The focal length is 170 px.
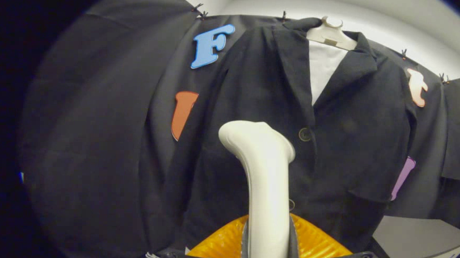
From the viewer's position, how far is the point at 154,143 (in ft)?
2.79

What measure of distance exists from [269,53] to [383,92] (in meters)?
0.23

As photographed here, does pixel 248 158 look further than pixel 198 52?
No

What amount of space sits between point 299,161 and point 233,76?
19.9 centimetres

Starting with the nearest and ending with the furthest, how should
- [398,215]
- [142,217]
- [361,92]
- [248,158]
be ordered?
[248,158] → [361,92] → [398,215] → [142,217]

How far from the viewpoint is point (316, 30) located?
296 millimetres

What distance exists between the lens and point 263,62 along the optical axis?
27.9 centimetres

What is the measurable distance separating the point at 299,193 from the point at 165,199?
257 millimetres

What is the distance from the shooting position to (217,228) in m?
0.23

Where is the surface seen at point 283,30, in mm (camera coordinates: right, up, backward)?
(91, 239, -282)

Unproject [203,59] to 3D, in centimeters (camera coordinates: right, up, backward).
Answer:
(-17.4, 45.3, -88.8)

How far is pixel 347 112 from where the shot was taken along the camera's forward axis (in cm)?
21.9

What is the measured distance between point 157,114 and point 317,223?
2.850 ft

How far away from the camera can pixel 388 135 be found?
189mm

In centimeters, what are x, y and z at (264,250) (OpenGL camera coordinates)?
(1.6, -8.8, -7.9)

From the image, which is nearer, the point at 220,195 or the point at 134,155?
the point at 220,195

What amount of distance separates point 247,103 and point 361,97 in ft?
0.64

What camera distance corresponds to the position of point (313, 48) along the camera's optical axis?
27.1cm

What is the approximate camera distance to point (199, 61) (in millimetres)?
895

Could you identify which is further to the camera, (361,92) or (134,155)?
(134,155)

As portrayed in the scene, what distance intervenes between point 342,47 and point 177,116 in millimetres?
798

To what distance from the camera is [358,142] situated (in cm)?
20.4

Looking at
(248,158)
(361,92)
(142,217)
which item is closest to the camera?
(248,158)
